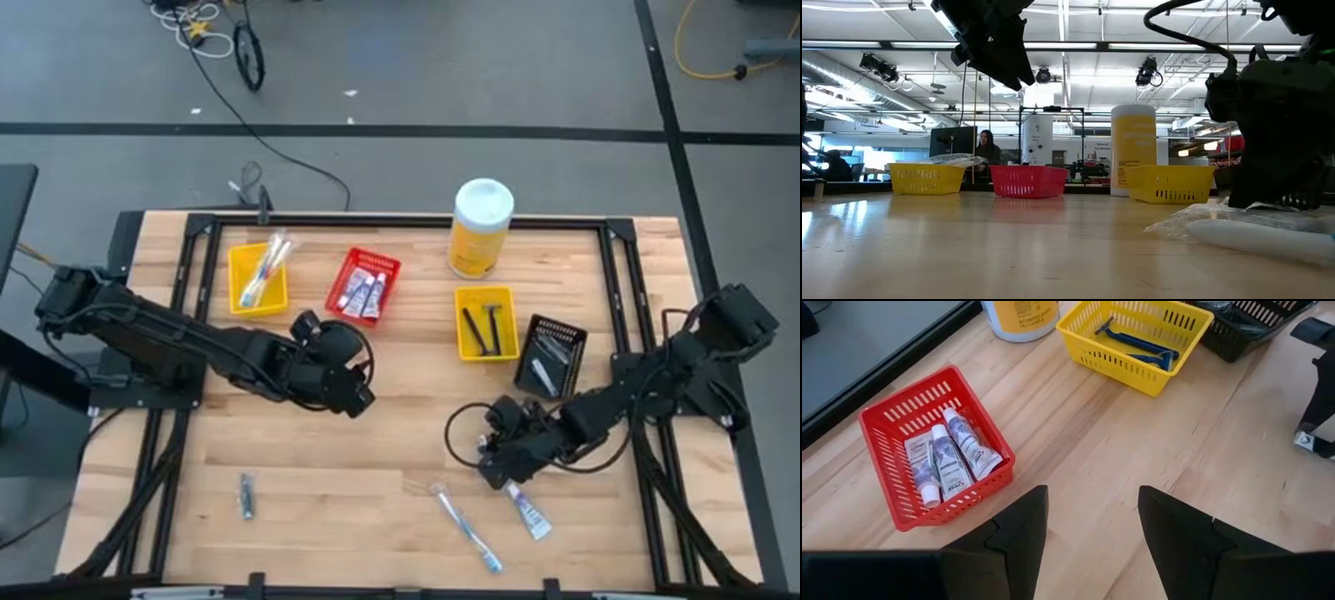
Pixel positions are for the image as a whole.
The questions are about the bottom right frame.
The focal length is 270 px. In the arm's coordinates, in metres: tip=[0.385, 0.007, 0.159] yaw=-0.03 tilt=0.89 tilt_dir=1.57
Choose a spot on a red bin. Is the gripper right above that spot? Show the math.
Red bin: pixel (934, 459)
Going straight down, the gripper lands at: (1087, 564)
Error right in the picture ~ -0.164 m
Error up in the picture ~ 0.105 m
Picture right, in the arm's axes = (cos(yaw), sin(yaw)) = (cos(-0.03), sin(-0.03)) = (1.000, -0.030)
Picture up, in the arm's axes = (-sin(yaw), cos(yaw)) = (0.030, 1.000)
Move = error right * picture right + error up * picture up = -0.164 * (1.000, -0.030) + 0.105 * (0.030, 1.000) = (-0.161, 0.110) m
Goal = tip + move = (0.385, 0.007) + (-0.161, 0.110) = (0.224, 0.117) m
Distance to move = sqrt((-0.161)**2 + 0.110**2) = 0.195 m
Lined up (within 0.02 m)? 0.195 >= 0.02, so no
